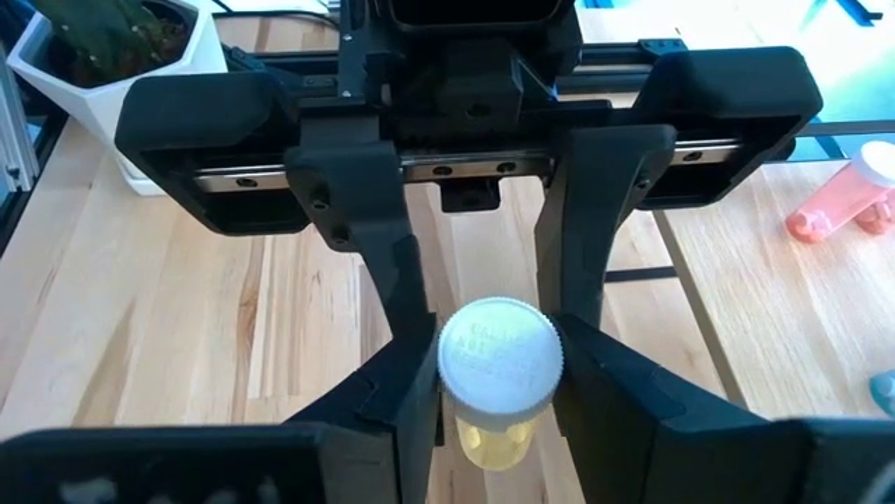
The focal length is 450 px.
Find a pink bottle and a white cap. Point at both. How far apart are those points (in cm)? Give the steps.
Pink bottle: pixel (859, 186), depth ≈ 24.1 cm
White cap: pixel (498, 340), depth ≈ 9.4 cm
Offset across the image ≈ 21.5 cm
Depth offset = 24.1 - 9.4 = 14.7 cm
Straight-line distance = √(offset across the image² + depth offset²) = √(21.5² + 14.7²) = 26.0 cm
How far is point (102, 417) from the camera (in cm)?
33.2
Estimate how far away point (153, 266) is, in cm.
40.0
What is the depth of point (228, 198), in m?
0.158
